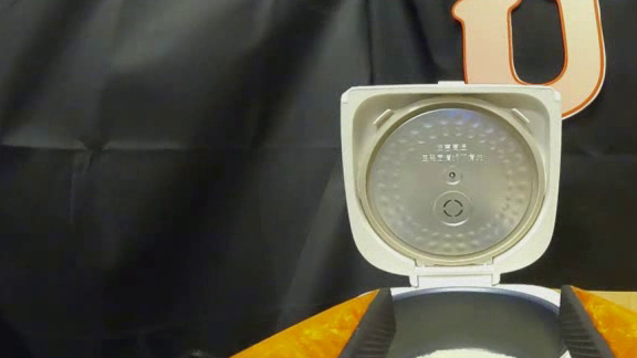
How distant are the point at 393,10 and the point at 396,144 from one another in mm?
671

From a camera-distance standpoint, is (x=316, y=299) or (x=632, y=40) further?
(x=316, y=299)

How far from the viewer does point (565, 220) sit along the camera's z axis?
1.695 ft

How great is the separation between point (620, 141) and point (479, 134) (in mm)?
312

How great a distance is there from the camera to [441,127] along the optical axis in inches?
13.95

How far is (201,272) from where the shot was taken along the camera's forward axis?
2.237 feet

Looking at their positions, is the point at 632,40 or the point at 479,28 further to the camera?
the point at 479,28

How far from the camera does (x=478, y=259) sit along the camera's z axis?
1.252 feet

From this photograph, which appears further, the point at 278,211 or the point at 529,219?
the point at 278,211

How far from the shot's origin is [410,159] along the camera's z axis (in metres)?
0.378

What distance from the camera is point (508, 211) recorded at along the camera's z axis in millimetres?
357

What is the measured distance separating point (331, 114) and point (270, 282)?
460 mm

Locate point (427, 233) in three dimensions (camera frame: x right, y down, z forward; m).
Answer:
(0.124, 0.075, 0.398)

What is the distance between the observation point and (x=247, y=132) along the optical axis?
747 millimetres

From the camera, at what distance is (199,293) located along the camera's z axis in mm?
674

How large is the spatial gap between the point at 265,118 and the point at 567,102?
60.8 centimetres

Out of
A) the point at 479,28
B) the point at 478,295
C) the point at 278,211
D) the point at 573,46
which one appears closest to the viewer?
the point at 478,295

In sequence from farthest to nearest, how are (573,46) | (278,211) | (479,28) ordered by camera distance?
(278,211), (479,28), (573,46)

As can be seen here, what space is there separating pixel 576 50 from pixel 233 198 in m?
0.727

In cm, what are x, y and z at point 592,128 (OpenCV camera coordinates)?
(44.0, -8.8, 44.4)

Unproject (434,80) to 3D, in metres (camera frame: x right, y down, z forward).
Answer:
(0.263, -0.266, 0.769)

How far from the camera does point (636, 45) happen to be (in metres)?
0.347

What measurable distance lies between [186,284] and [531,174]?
65.8cm
